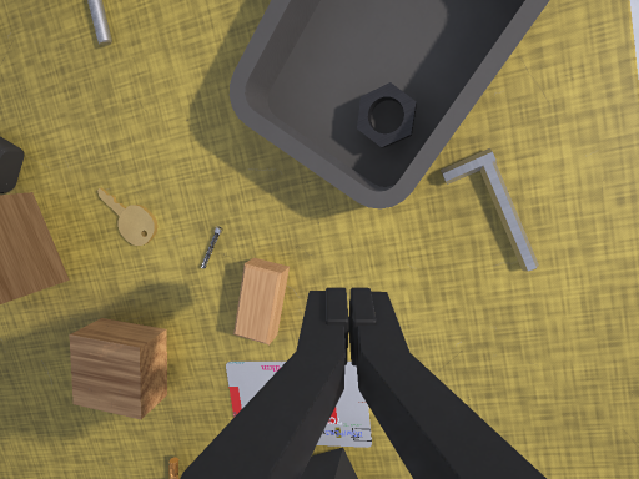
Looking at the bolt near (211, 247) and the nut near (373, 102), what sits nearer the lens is the nut.
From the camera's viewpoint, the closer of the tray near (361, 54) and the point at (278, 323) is the tray near (361, 54).
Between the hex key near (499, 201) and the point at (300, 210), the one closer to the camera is the hex key near (499, 201).
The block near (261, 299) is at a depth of 233 mm.
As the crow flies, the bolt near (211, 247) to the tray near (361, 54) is 133 mm.
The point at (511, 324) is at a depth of 222 mm.
